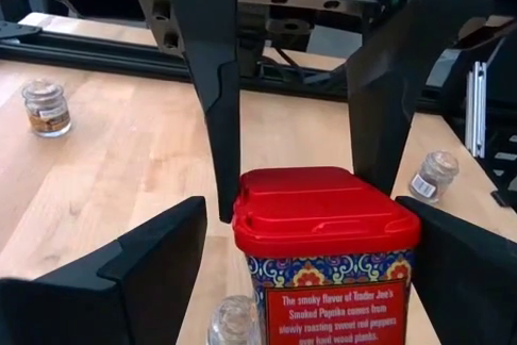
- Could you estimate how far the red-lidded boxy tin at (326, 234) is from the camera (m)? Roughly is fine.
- 0.08 m
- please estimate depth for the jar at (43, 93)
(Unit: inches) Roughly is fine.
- 15 in
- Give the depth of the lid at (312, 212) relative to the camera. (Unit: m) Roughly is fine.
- 0.09 m
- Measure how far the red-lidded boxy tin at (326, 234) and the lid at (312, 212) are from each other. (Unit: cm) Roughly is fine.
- 1 cm
